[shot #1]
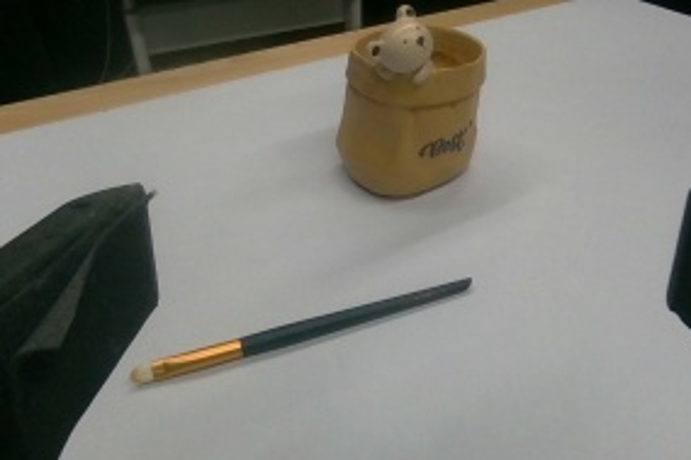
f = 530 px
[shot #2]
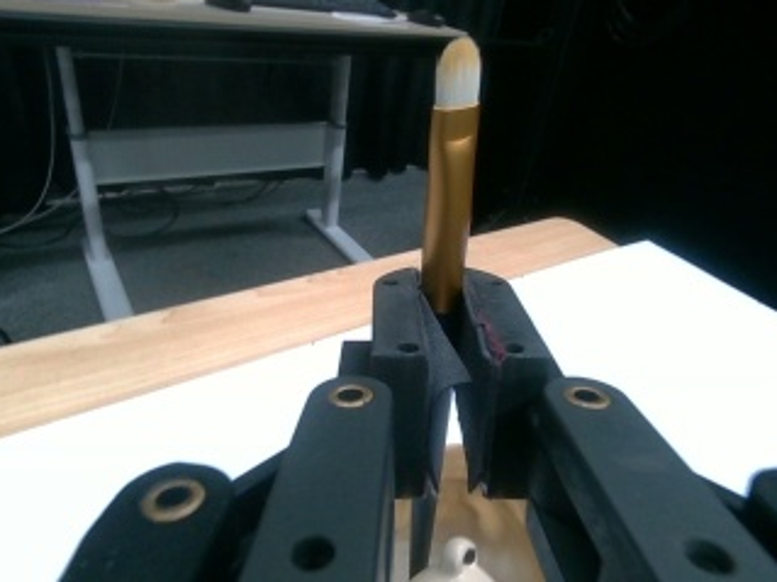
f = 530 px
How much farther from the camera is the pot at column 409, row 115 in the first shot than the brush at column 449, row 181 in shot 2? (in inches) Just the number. 7.2
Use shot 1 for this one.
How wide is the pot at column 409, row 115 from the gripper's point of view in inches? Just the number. 2.8
